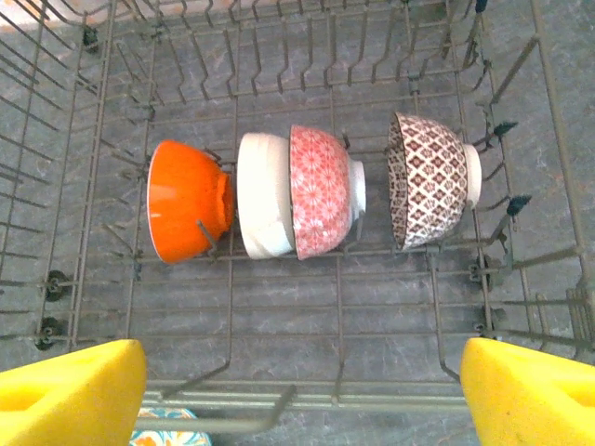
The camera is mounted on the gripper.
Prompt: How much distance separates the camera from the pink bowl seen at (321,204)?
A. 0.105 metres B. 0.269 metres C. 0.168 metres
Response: B. 0.269 metres

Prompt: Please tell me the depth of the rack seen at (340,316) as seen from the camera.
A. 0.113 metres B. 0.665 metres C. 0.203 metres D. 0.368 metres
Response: D. 0.368 metres

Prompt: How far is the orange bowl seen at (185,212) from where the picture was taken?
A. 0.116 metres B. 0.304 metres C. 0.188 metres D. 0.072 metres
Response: B. 0.304 metres

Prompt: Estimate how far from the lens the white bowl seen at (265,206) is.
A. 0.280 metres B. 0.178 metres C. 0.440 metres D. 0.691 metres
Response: A. 0.280 metres

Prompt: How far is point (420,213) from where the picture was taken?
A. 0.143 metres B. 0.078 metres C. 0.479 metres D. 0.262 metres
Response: D. 0.262 metres

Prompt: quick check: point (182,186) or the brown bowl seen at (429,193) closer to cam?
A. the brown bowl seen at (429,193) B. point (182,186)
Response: A. the brown bowl seen at (429,193)

